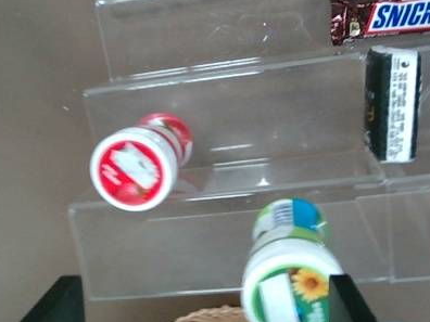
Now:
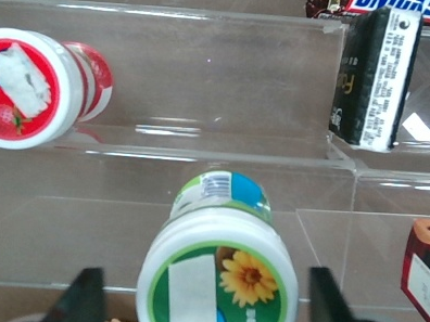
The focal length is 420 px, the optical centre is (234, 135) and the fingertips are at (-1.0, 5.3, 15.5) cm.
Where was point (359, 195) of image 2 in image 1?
[393, 197]
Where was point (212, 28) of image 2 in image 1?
[258, 79]
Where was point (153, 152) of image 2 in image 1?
[233, 192]
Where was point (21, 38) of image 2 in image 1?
[130, 138]
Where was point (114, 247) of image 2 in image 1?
[219, 262]
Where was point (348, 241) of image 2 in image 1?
[390, 233]
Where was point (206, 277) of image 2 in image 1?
[284, 287]
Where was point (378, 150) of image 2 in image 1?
[402, 161]
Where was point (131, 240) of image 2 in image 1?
[229, 255]
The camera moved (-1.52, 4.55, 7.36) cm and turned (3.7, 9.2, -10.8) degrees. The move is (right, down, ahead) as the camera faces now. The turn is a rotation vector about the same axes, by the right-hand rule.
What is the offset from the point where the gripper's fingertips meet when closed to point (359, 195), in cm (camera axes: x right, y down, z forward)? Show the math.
In image 1: (393, 197)
Lens distortion: small
With the camera's turn undone = (393, 197) rotated by (-3.7, -9.2, 10.8) degrees = (305, 243)
Disparity in x = 305 - 359 = -54 px
Pixels from centre = 305 - 234 = 71 px
Depth = (focal length * move right - pixels from centre * move ahead) / disparity = (420 * (-1.52) - 71 * 7.36) / (-54) = (-638.4 - 522.56) / (-54) = -1160.96 / (-54) = 21.5 cm
Right of the camera = (x - centre x) * depth / focal length = (359 - 234) * 21.5 / 420 = 6.4 cm
Down from the camera = (y - centre y) * depth / focal length = (195 - 135) * 21.5 / 420 = 3.1 cm
Offset = (right, down, depth) - fingertips = (6.4, 3.1, 21.5) - (-1.0, 5.3, 15.5) = (7.4, -2.2, 6.0) cm
Between the fingers? no
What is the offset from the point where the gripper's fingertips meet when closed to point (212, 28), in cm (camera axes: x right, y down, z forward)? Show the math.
In image 1: (258, 79)
Lens distortion: small
With the camera's turn undone = (258, 79) rotated by (-3.7, -9.2, 10.8) degrees = (198, 105)
Disparity in y = 105 - 28 = 77 px
Pixels from centre = 105 - 135 = -30 px
Depth = (focal length * move down - pixels from centre * move ahead) / disparity = (420 * 4.55 - (-30) * 7.36) / 77 = (1911 - (-220.8)) / 77 = 2131.8 / 77 = 27.7 cm
Right of the camera = (x - centre x) * depth / focal length = (212 - 234) * 27.7 / 420 = -1.5 cm
Down from the camera = (y - centre y) * depth / focal length = (28 - 135) * 27.7 / 420 = -7.1 cm
Offset = (right, down, depth) - fingertips = (-1.5, -7.1, 27.7) - (-1.0, 5.3, 15.5) = (-0.5, -12.4, 12.2) cm
Between the fingers? no
